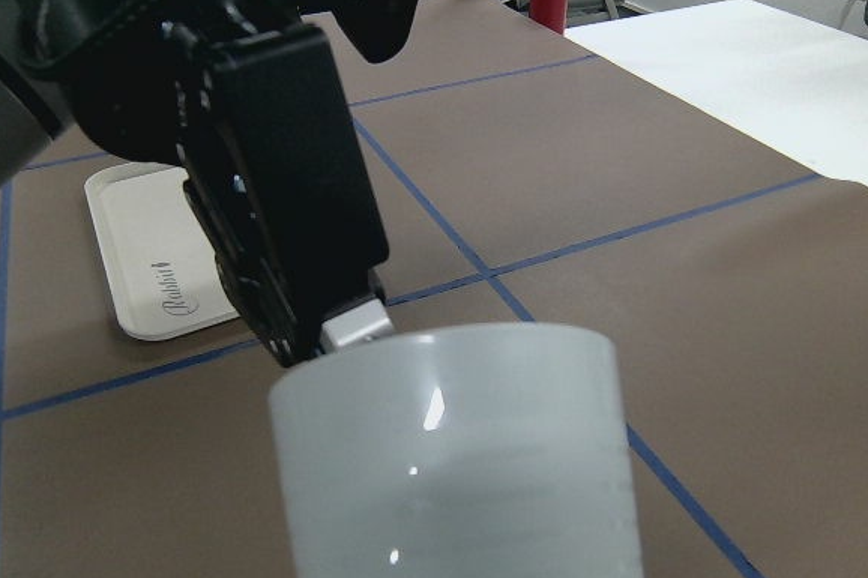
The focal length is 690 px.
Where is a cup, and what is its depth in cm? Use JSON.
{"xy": [454, 460], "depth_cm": 11.9}
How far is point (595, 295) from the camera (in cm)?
58.7
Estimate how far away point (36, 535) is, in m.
0.420
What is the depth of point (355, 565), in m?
0.123
